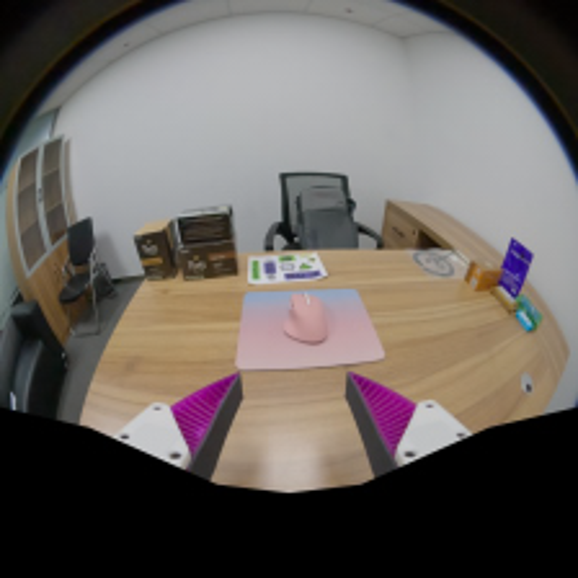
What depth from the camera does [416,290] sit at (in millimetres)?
527

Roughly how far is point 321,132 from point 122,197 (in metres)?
1.706

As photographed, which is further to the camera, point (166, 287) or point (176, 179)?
point (176, 179)

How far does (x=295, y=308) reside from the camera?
0.408 metres

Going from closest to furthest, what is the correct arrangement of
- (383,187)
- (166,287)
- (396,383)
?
(396,383) < (166,287) < (383,187)

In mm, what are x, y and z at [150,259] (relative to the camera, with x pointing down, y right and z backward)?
(-78, -372, -522)

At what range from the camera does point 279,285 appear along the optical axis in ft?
1.785

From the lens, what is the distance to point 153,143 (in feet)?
3.996

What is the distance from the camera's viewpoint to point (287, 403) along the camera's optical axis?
0.997ft

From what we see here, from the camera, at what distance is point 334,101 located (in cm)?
119.4

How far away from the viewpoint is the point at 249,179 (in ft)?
5.006

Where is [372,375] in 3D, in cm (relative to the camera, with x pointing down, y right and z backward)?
(14.5, 13.9, -33.8)

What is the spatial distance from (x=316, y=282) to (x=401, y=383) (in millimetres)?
316

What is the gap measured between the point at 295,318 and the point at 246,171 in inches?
57.28

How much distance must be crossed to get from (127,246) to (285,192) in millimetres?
1552

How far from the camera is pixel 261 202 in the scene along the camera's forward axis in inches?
64.51

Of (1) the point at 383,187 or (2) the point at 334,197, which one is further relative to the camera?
(1) the point at 383,187

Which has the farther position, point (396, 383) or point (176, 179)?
point (176, 179)

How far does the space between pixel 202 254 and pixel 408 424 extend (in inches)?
21.32

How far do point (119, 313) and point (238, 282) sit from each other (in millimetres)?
1657

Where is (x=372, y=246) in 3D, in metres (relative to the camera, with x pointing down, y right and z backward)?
(-0.374, 0.745, -1.900)

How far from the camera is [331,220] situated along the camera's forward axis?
3.892 feet

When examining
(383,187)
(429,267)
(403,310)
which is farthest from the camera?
(383,187)
